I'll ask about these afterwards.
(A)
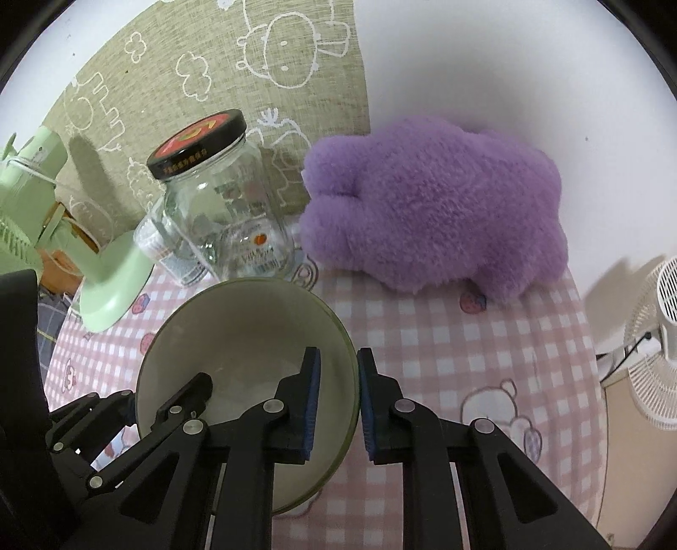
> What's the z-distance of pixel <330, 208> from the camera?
191mm
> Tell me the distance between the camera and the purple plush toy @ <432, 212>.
151mm
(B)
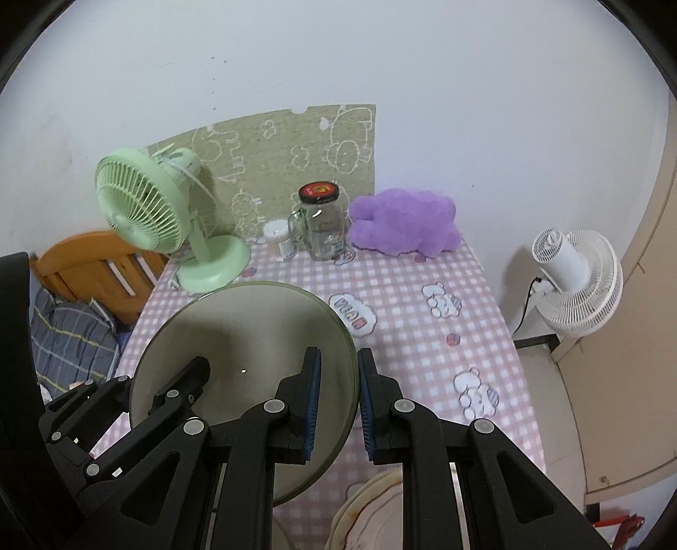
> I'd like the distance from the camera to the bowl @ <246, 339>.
153mm
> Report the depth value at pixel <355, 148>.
454mm
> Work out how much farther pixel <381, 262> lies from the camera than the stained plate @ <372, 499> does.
307mm
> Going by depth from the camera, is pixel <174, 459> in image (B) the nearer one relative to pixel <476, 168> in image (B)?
Yes
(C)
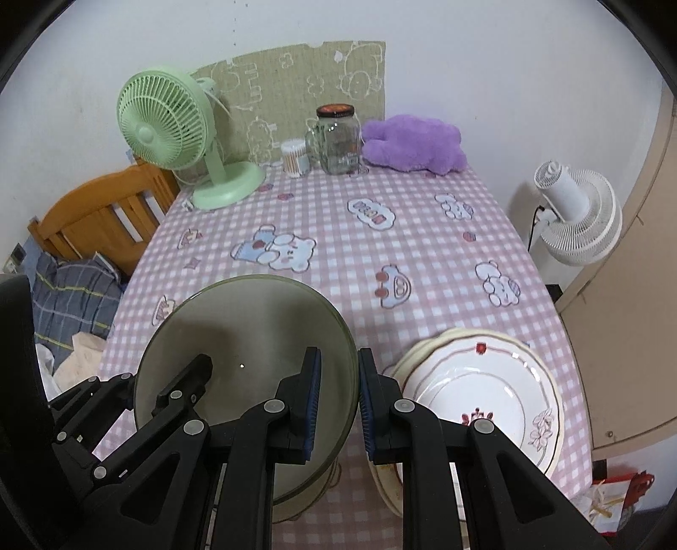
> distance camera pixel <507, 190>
624mm
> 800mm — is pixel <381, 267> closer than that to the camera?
Yes
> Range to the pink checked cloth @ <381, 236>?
390mm
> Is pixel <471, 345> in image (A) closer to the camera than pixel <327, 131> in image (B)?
Yes
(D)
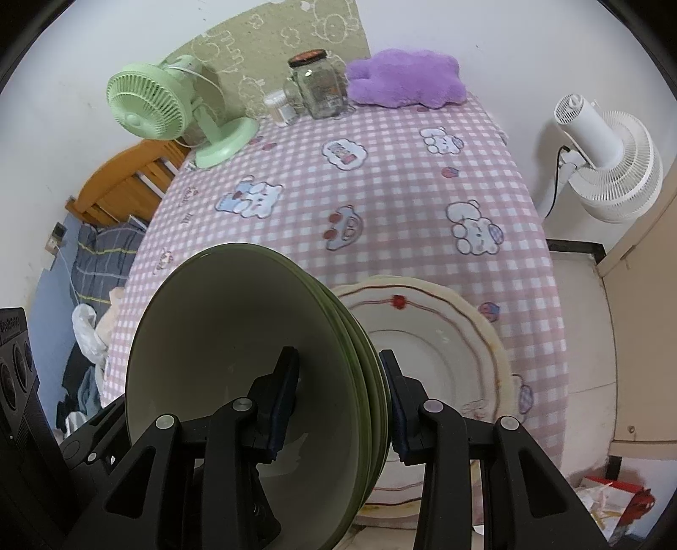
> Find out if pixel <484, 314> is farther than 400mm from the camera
No
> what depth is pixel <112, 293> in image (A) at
239mm
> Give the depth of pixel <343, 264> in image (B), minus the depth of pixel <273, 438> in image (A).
439mm
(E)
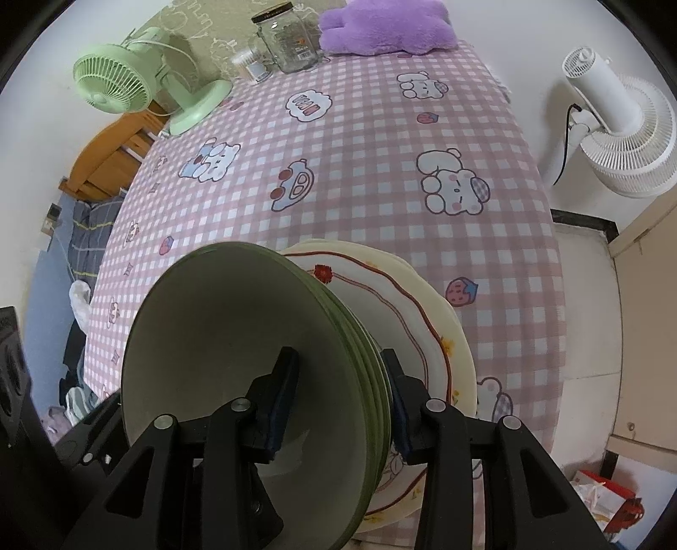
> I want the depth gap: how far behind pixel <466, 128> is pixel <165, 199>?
124mm
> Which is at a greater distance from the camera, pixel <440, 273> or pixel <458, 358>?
Pixel <440, 273>
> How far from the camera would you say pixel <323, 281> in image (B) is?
479mm
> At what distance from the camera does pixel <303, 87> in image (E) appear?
318mm
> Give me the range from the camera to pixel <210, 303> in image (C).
148mm
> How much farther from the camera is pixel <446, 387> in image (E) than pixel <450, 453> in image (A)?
58mm
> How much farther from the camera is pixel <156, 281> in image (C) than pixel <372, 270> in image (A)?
178mm
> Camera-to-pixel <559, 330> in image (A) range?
159mm
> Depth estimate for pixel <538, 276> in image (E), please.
163mm
